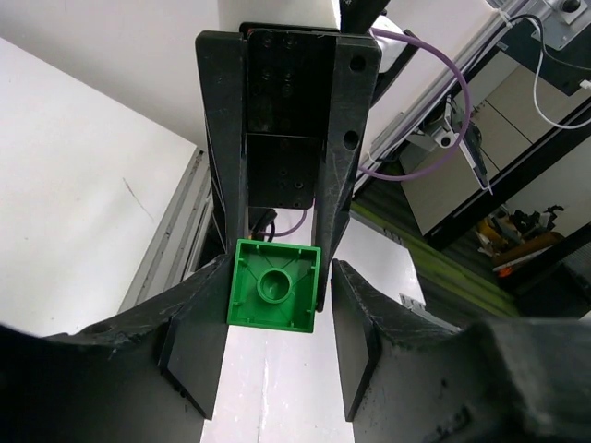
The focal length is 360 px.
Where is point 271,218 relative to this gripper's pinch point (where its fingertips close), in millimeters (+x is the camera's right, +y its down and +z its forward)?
(-31, -27, 428)

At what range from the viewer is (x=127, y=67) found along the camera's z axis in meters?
0.746

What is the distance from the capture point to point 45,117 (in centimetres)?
59.9

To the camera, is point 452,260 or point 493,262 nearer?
point 452,260

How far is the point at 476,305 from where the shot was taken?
135.99 inches

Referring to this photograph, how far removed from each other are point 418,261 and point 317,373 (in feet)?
9.767

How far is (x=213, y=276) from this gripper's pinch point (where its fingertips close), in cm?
3.8

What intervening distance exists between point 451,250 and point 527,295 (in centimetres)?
99.2

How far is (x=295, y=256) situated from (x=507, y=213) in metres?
5.272

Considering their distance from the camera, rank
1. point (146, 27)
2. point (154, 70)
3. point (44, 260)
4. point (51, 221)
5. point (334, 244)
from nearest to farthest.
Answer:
point (334, 244) < point (44, 260) < point (51, 221) < point (146, 27) < point (154, 70)

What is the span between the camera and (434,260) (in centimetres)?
357.1

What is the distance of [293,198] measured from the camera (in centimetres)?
22.3

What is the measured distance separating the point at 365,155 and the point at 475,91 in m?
3.686

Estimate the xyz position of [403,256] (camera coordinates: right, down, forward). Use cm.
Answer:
(30.9, 9.0, 104.2)

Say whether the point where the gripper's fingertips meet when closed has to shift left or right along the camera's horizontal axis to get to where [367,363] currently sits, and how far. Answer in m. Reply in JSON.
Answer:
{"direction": "right", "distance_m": 0.021}

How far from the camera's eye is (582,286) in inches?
142.50

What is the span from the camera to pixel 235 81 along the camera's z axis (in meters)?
0.163

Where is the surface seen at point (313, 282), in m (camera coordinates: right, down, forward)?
(0.007, 0.022, 0.137)

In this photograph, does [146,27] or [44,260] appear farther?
[146,27]

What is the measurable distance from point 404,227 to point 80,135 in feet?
11.129

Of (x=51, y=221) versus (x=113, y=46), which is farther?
(x=113, y=46)

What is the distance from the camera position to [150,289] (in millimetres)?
507

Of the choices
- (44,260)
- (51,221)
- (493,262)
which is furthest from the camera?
(493,262)

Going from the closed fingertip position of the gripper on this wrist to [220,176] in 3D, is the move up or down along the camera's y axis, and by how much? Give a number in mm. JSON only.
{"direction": "up", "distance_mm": 39}

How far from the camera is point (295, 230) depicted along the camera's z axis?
2.615 ft

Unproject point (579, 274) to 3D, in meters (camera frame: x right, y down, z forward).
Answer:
(3.056, 0.535, 3.858)

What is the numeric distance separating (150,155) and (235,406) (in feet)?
1.566
